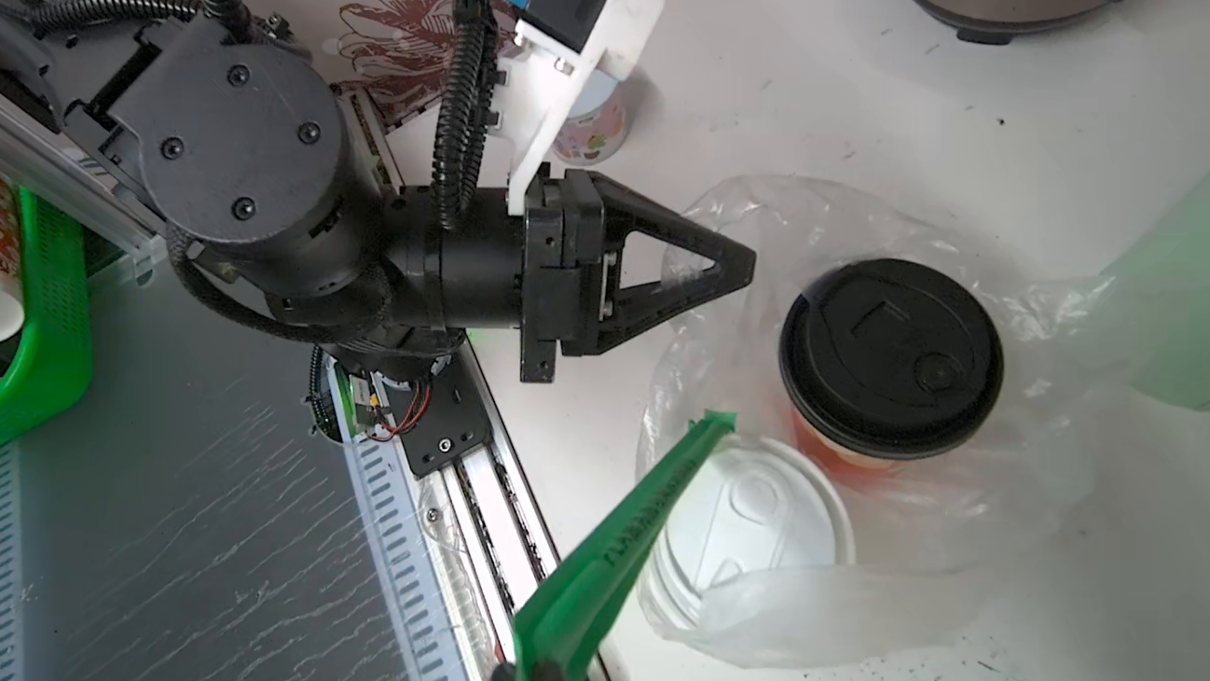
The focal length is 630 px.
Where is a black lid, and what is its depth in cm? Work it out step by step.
Location: (888, 337)
Opposite edges: (872, 455), (911, 262)
Size in the image = √((911 - 872)² + (455 - 262)²) = 197 px
Actual size ≈ 8.4 cm
Depth = focal length × actual size / size in the image = 630 × 8.4 / 197 = 26.9 cm
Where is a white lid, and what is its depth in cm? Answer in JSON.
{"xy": [758, 516], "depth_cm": 26.8}
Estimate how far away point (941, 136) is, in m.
0.49
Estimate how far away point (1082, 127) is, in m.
0.47
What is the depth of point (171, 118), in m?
0.18
